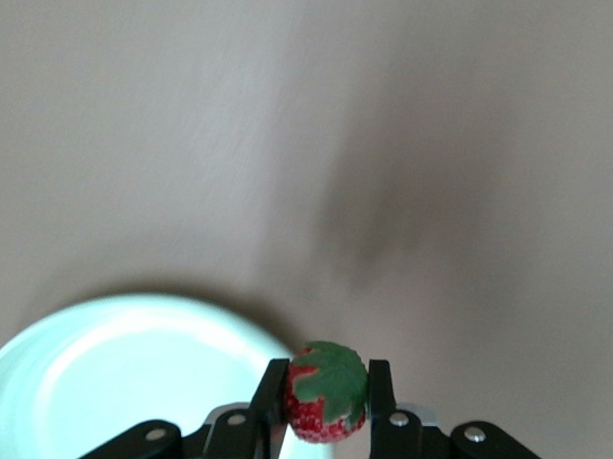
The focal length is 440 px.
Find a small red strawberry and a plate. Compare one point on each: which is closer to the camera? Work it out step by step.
Small red strawberry: pixel (325, 404), depth ≈ 12.9 cm
Plate: pixel (114, 384), depth ≈ 25.1 cm
Compare the depths: 12.9 < 25.1
Closer to the camera: small red strawberry
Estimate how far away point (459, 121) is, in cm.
23.7
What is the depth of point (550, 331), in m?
0.269
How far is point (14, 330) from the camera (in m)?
0.244
